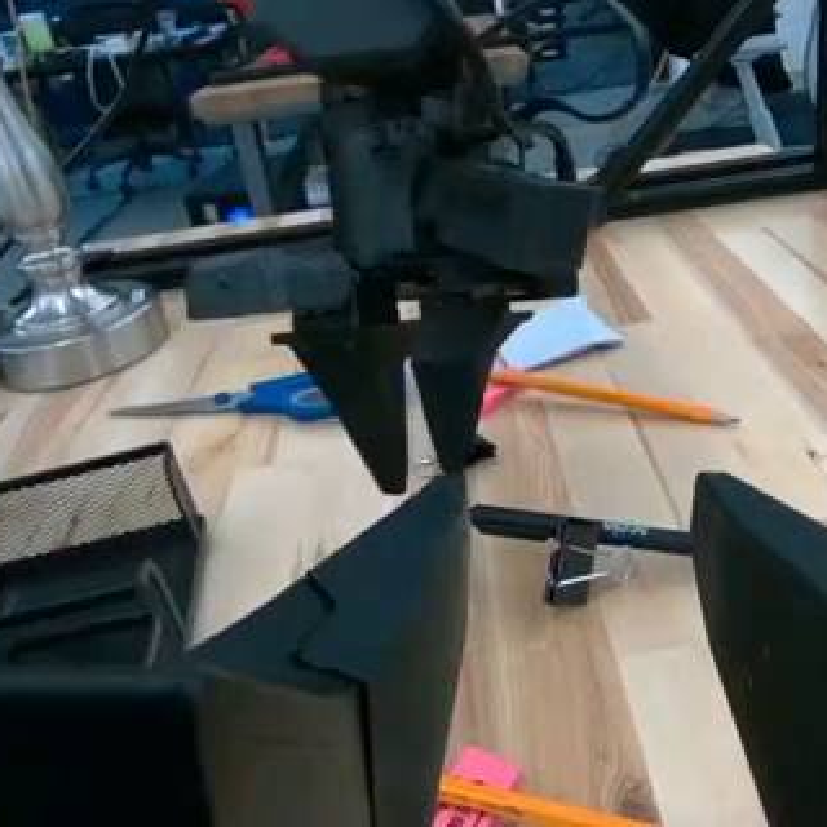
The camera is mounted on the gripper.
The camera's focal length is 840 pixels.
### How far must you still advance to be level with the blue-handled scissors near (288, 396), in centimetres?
Roughly 37.8 centimetres

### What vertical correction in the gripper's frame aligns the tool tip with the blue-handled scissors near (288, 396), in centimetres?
Down 13.4 centimetres

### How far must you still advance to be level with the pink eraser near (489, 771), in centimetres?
Roughly 11.3 centimetres

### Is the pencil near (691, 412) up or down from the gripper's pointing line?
Down

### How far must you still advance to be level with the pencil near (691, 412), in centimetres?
Roughly 31.9 centimetres

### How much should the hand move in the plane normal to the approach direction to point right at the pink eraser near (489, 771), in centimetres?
Left 1.7 centimetres, down 15.9 centimetres

